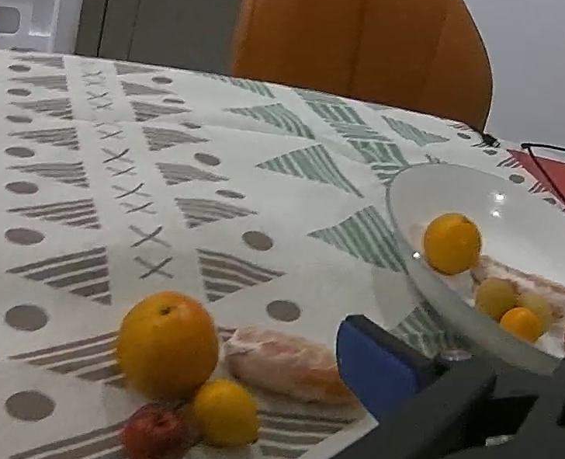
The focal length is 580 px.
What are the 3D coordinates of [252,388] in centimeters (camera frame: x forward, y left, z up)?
(24.2, 1.1, -6.8)

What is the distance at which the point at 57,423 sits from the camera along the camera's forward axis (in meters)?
0.19

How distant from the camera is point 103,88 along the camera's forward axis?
44.0cm

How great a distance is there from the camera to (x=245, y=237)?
1.048 feet

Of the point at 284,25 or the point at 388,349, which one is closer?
the point at 388,349

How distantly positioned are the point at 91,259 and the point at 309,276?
0.12 meters

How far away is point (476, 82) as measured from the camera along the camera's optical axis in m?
0.90

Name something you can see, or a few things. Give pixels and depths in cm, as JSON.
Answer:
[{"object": "small red fruit", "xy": [154, 436], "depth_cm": 18.7}]

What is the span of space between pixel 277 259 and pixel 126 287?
0.292 feet

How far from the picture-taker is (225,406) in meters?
0.21

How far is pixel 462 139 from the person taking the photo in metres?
0.61

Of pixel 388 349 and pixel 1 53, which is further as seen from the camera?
pixel 1 53

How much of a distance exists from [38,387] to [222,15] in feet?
5.39

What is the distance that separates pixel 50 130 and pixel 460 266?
28.2 centimetres

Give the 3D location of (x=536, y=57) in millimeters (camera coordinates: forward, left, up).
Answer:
(1166, -585, 363)

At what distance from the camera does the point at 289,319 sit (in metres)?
0.29

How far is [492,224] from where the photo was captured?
0.41 meters

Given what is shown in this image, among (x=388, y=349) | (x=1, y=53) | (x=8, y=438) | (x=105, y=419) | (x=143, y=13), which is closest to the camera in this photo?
(x=388, y=349)
